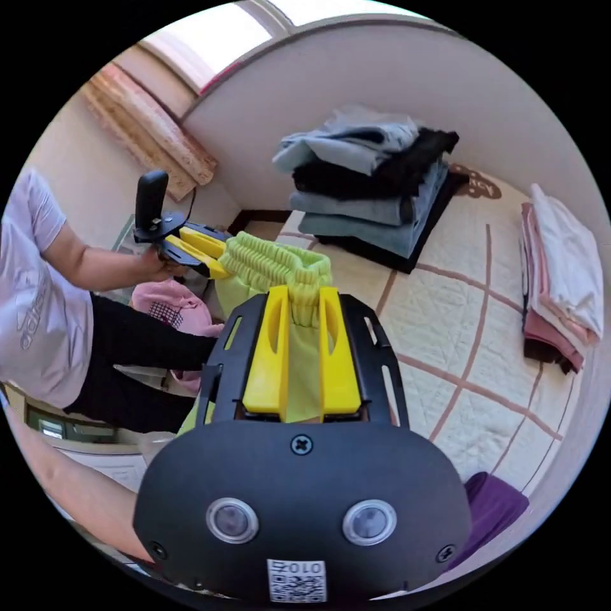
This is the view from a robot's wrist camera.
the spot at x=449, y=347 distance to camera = 0.206 m
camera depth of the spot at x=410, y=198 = 0.171 m
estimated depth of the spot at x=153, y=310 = 0.679 m
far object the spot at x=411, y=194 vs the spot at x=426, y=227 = The spot at x=426, y=227
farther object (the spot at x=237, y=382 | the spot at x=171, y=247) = The spot at x=171, y=247
